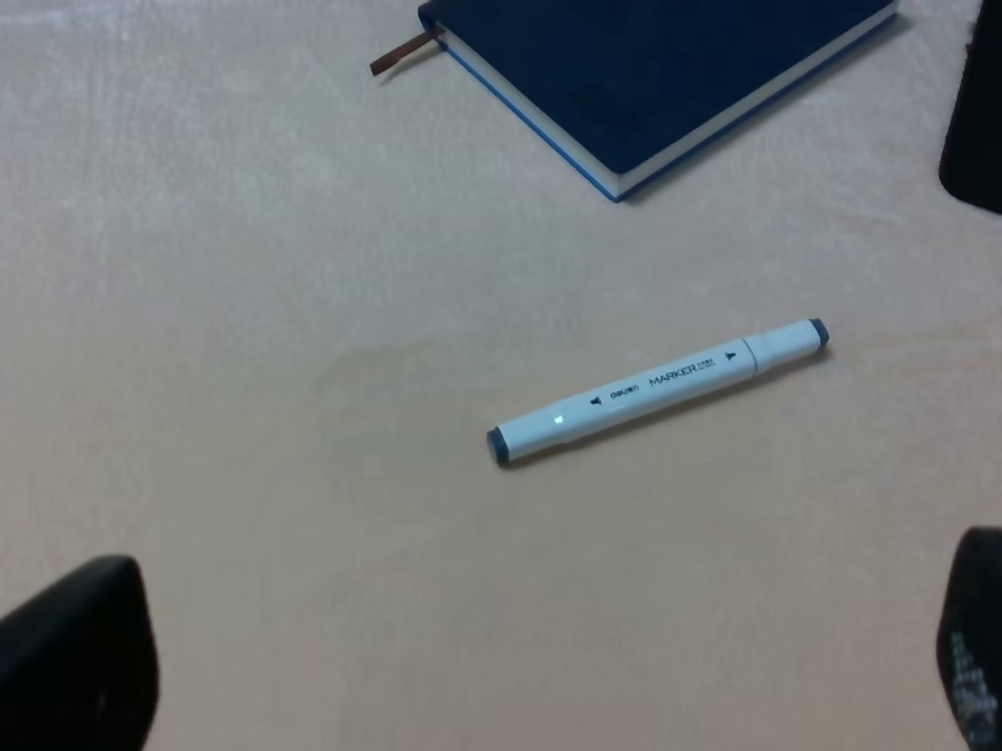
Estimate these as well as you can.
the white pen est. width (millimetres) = 16
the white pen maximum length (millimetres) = 150
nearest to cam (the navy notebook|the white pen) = white pen
